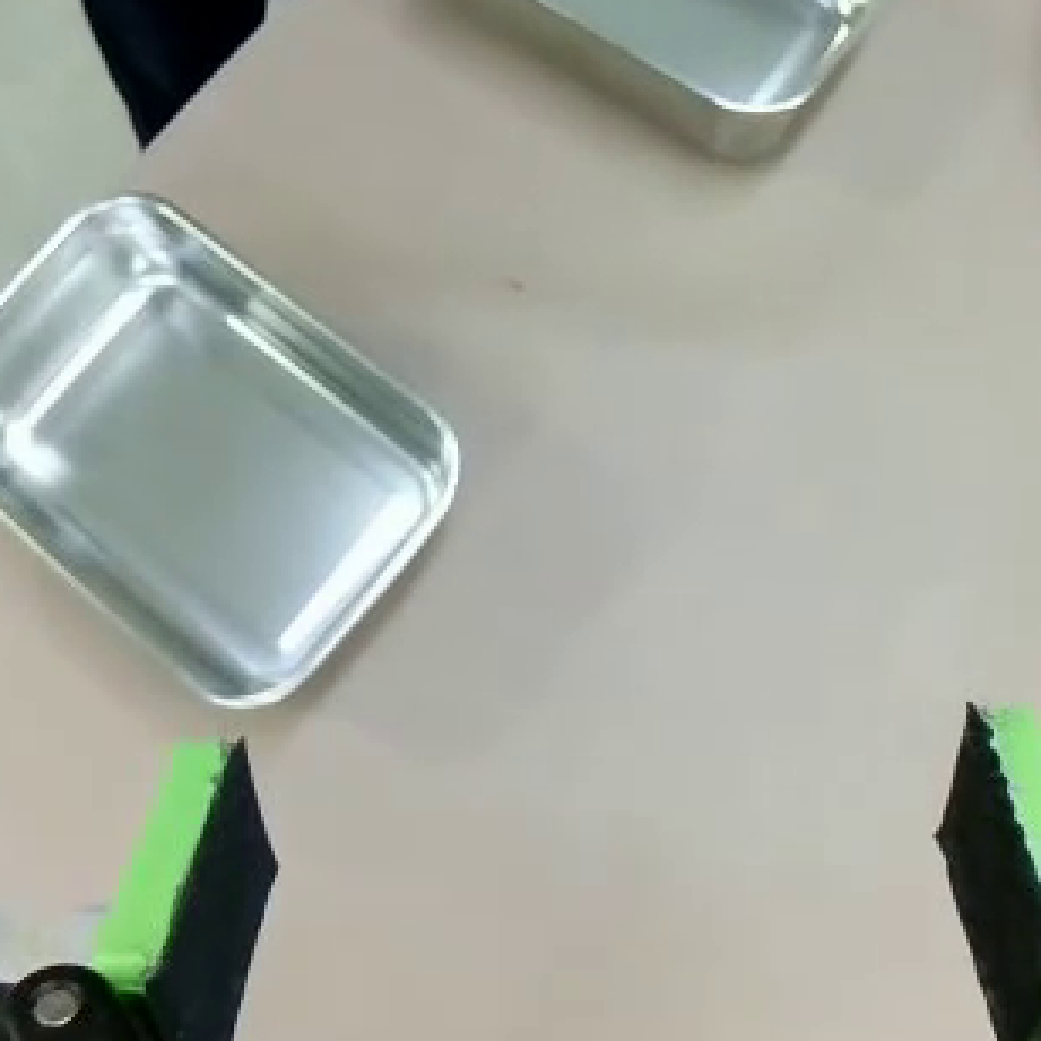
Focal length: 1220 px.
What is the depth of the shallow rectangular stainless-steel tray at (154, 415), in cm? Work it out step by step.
Actual size ~ 19.1 cm
Opposite edges: (10, 287), (372, 600)
Size in the image = sqrt((372 - 10)**2 + (600 - 287)**2) = 479 px
Depth = focal length * actual size / size in the image = 1220 * 19.1 / 479 = 48.6 cm
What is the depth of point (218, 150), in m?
0.532
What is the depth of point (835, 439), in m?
0.487
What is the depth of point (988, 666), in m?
0.457
